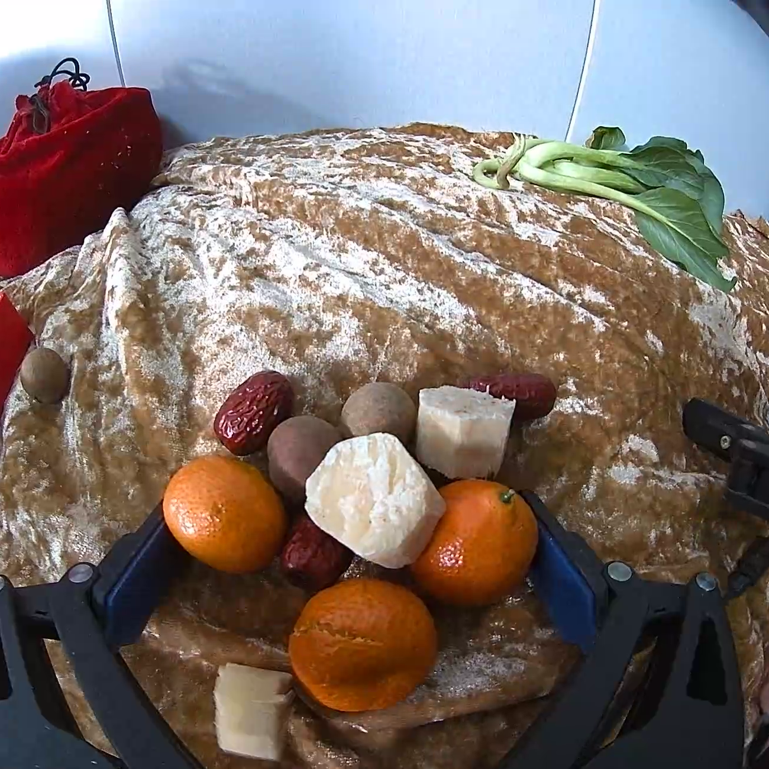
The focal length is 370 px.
- In a camera frame with z pointing forward, is the z-offset from the red velvet drawstring pouch to the pale cut chunk at (251, 690) positive or negative?
- Negative.
- Scanning the image right to left, which of the red velvet drawstring pouch or the pale cut chunk at (251, 690) would the arm reach last?
- The red velvet drawstring pouch.
- Relative to the red velvet drawstring pouch, does the big white peeled chunk at (369, 495) belong to the foreground or the background of the shot?
- The foreground.
- Working left-to-right across the frame, which of the red velvet drawstring pouch and the big white peeled chunk at (369, 495) gets handled last, the big white peeled chunk at (369, 495) or the red velvet drawstring pouch?
- The big white peeled chunk.
- To drag the big white peeled chunk at (369, 495) away from the pale cut chunk at (251, 690), should I pull it leftward in the picture?
- No.
